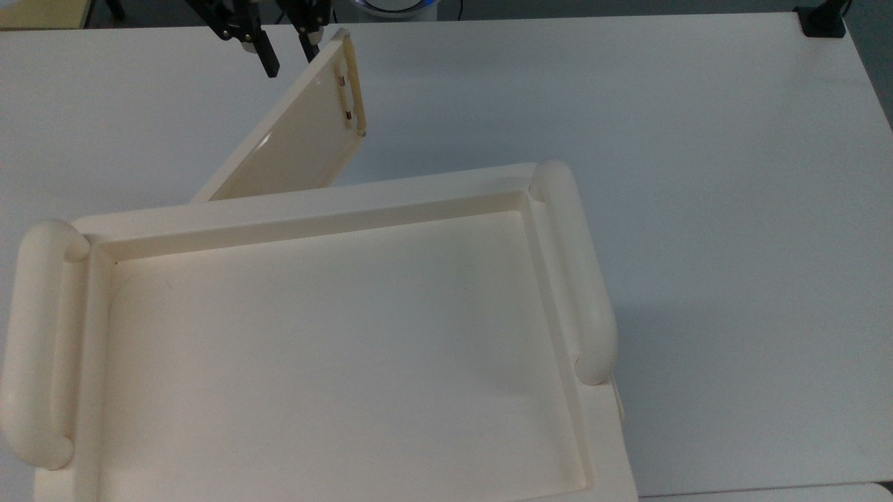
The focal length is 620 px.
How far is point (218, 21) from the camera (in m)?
0.539
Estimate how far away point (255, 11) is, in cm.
55.2
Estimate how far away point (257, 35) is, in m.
0.557
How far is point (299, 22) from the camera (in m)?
0.537
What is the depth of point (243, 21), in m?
0.539
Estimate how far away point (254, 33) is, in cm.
55.0
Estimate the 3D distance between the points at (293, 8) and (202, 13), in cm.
8.2
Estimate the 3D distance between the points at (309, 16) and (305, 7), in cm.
1.6
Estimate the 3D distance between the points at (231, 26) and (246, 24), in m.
0.018
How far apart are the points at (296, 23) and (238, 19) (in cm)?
4.9
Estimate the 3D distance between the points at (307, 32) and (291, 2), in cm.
3.1
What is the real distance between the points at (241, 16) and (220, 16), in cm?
2.5
